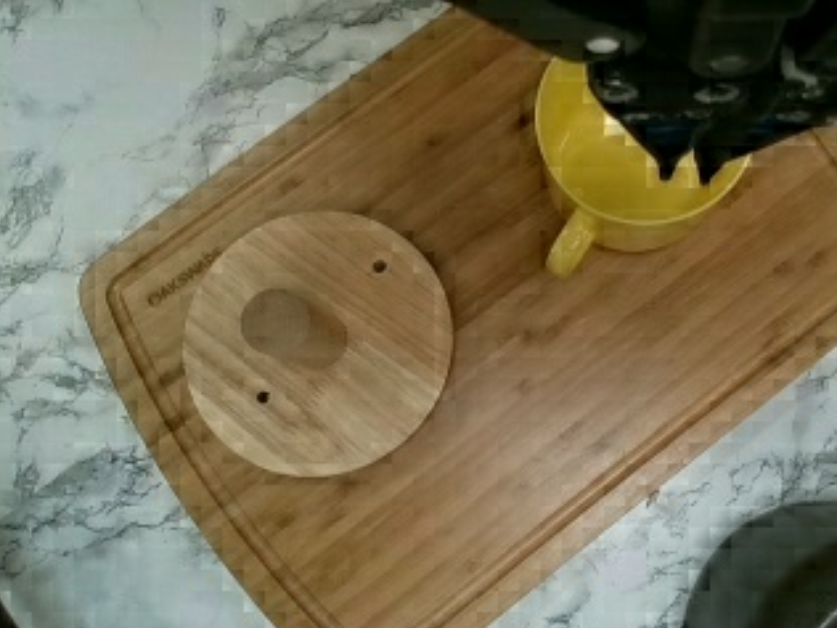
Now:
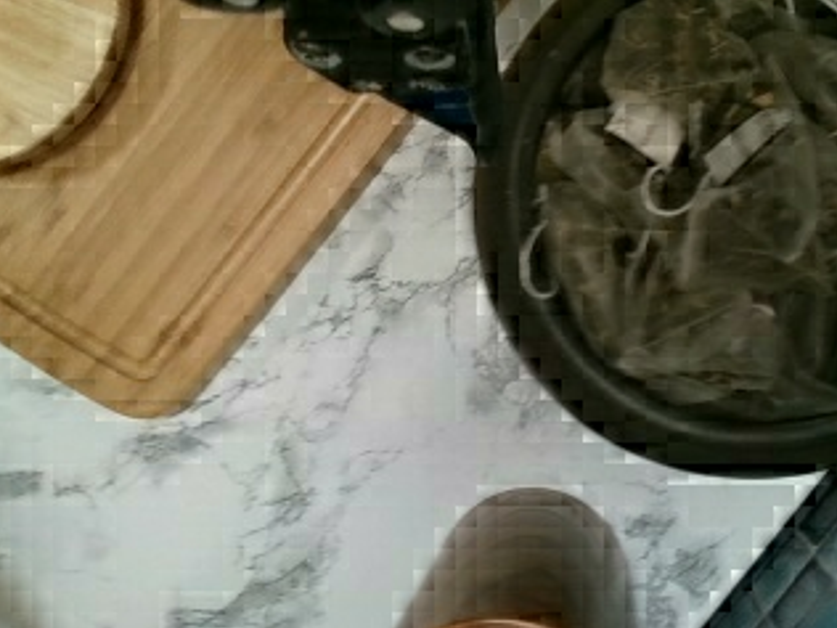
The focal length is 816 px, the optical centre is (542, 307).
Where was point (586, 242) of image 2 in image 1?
out of view
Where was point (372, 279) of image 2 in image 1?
[566, 625]
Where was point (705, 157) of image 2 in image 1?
out of view
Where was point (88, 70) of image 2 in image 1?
[410, 426]
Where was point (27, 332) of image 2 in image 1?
[284, 605]
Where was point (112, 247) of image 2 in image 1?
[374, 554]
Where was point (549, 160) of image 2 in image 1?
out of view
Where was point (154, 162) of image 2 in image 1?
[427, 495]
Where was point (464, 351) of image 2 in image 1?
out of view
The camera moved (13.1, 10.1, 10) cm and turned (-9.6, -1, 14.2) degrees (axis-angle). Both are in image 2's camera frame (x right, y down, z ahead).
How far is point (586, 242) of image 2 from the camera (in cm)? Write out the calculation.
Same point in image 1: out of view, so can't triangulate
Depth by eye ~ 22.0 cm
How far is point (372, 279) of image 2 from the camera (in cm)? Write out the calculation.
Same point in image 1: (566, 625)
Lens distortion: small
Without the rotation = (566, 625) rotated by (9.6, 1, -14.2) degrees = (636, 461)
Parallax in x = 636 - 372 = 264 px
Pixels from centre = 636 - 542 = 94 px
Depth = (focal length * move right - pixels from centre * move ahead) / parallax = (816 * 13.1 - 94 * 10) / 264 = (10689.6 - 940) / 264 = 9749.6 / 264 = 36.9 cm
